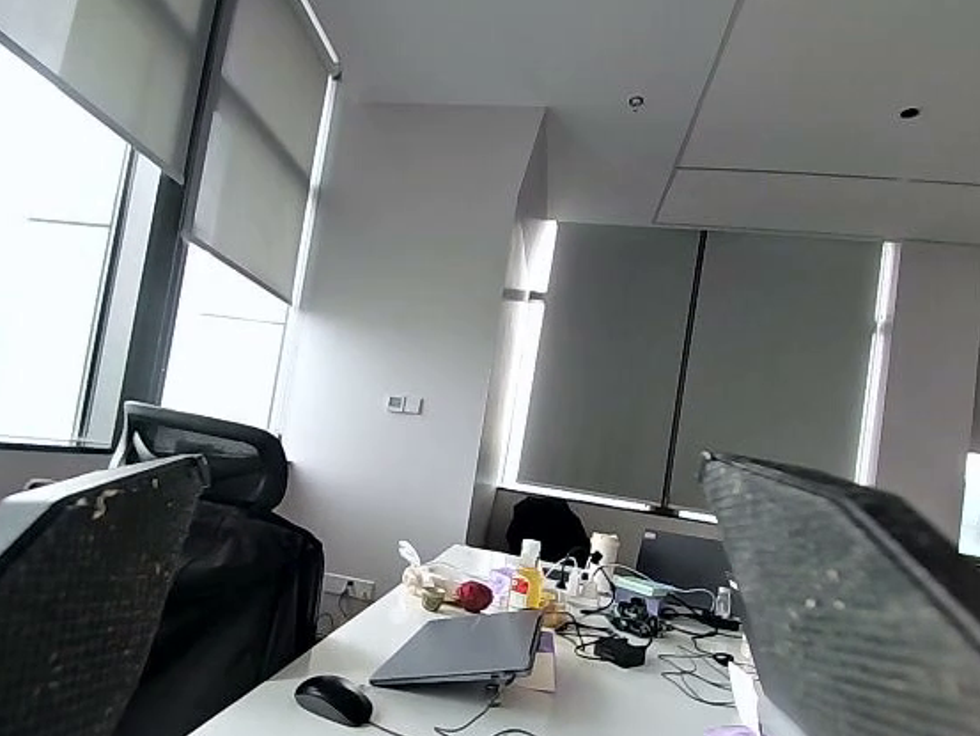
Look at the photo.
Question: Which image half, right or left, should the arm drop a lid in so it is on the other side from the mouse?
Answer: right

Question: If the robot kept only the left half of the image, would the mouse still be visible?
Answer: yes

